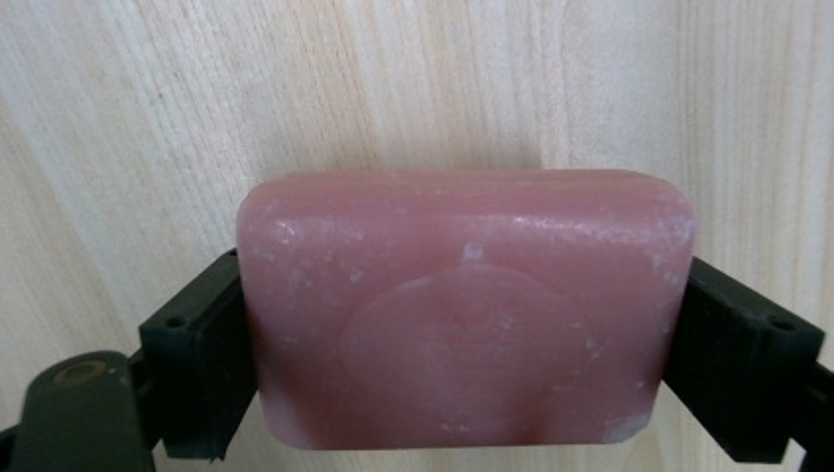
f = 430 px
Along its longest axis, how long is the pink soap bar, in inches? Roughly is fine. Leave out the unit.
3
